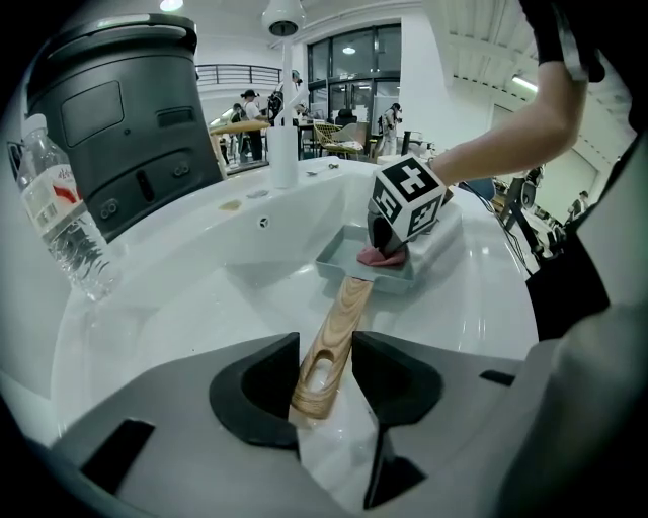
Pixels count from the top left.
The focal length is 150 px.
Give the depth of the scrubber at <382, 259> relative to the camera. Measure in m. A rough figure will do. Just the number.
0.31
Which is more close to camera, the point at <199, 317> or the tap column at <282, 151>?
point at <199, 317>
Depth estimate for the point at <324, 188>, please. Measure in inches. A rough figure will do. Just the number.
13
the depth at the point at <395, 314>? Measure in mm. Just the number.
226
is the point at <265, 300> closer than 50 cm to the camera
Yes
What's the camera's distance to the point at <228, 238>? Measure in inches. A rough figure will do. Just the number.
8
